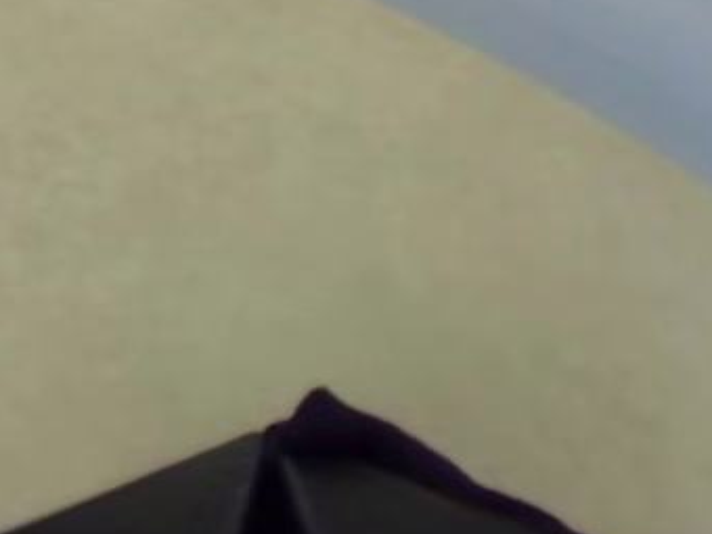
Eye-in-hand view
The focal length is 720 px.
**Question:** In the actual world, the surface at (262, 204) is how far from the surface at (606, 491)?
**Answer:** approx 13.0 cm

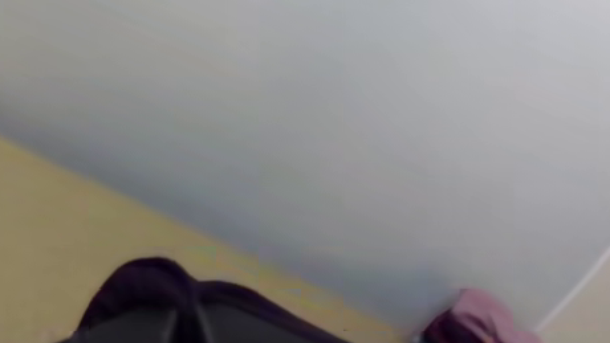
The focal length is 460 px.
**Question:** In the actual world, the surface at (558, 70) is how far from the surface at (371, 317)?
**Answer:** approx 57.5 cm

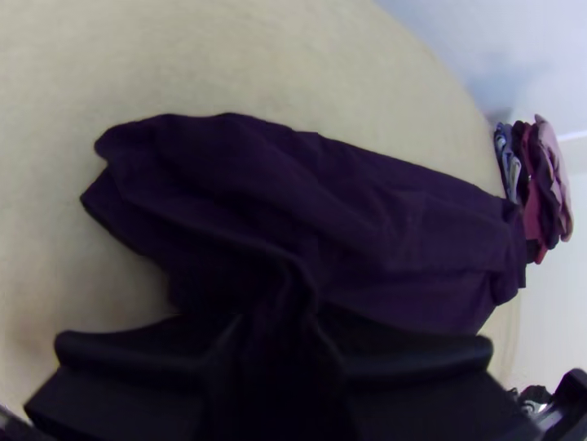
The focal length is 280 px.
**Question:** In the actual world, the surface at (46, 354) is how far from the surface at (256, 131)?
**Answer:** approx 12.6 cm

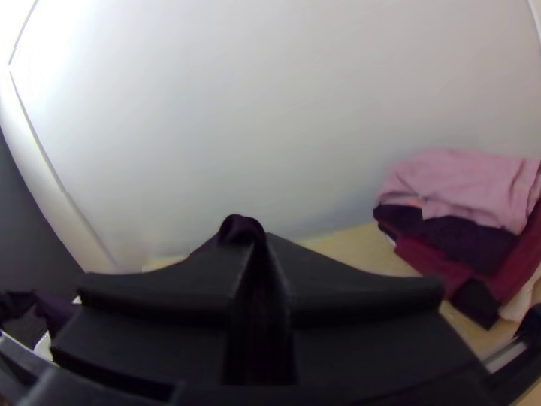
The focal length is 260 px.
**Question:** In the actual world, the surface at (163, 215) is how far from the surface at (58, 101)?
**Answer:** approx 66.8 cm

